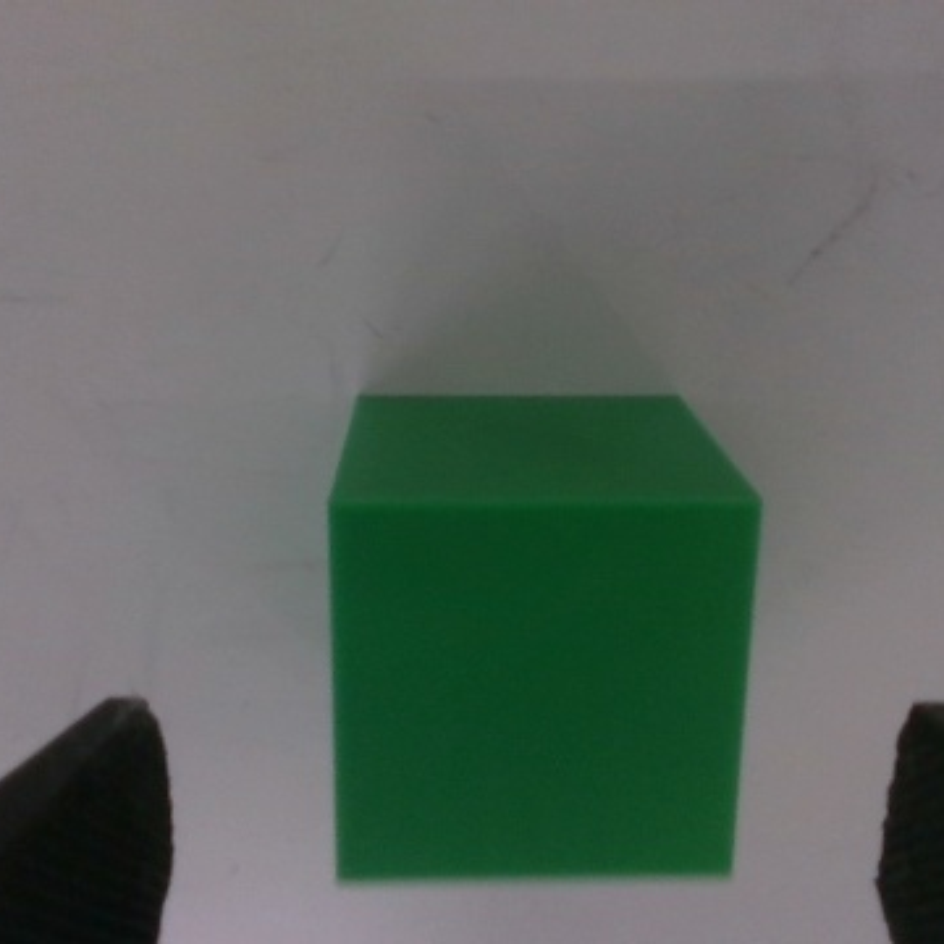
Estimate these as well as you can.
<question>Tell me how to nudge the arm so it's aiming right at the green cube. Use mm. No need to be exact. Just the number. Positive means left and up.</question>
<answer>(-2, 6)</answer>
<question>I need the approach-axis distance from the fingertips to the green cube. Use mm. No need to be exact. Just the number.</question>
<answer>21</answer>
